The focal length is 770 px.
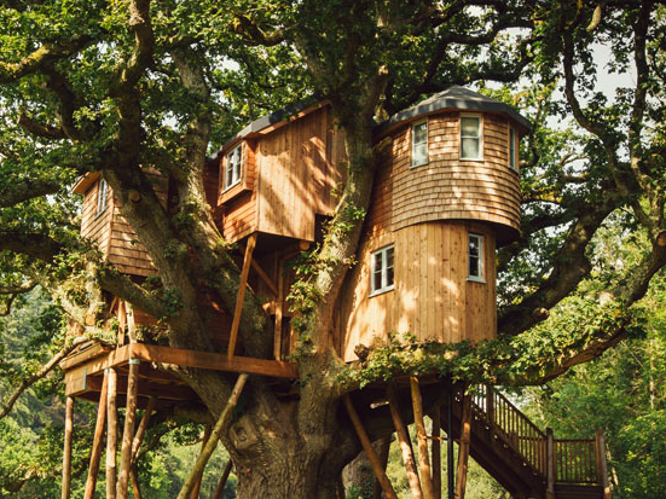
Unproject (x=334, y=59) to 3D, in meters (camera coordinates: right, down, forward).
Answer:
(-0.01, -3.76, 15.50)

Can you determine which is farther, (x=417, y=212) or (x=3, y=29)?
(x=417, y=212)

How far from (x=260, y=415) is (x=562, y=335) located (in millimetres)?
6157

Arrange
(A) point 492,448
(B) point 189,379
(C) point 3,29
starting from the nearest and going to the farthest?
(C) point 3,29 < (B) point 189,379 < (A) point 492,448

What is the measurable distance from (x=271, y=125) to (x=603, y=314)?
7.56 meters

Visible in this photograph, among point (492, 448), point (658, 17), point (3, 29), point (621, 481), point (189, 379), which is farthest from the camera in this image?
point (621, 481)

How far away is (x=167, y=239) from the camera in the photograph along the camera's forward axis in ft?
50.8

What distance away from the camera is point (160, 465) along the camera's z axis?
4418 cm

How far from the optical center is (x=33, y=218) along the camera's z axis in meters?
15.2

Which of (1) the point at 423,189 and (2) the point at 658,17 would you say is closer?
(1) the point at 423,189

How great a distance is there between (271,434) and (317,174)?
19.1ft

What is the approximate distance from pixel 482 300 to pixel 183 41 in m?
7.44

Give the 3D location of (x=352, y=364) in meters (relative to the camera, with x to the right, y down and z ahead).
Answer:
(0.38, 2.39, 16.11)

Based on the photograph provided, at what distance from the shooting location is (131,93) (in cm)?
1351

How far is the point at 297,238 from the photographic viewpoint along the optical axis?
1659 cm

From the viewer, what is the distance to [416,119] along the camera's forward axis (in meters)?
16.4

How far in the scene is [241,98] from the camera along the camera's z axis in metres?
21.4

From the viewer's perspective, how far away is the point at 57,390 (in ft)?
68.6

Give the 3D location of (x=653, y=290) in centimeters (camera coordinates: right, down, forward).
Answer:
(1409, 186, 3638)

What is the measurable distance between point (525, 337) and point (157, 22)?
849 centimetres

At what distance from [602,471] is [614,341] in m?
5.34

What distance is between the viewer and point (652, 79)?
672 inches

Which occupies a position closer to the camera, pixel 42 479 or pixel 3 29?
pixel 3 29
